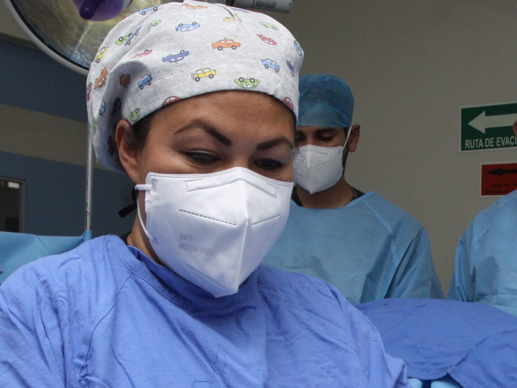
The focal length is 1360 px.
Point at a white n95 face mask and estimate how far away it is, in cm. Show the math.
Pixel: (215, 224)
Edge pixels: (145, 229), (287, 219)
Size in the image = √((287 - 145)² + (229 - 219)²) = 142 px
True size ≈ 13.8 cm
Distance from the camera = focal length × true size / size in the image = 1360 × 13.8 / 142 = 132.2 cm
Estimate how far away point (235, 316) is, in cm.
136.3
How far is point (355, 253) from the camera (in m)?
2.544
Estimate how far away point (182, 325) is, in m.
1.316
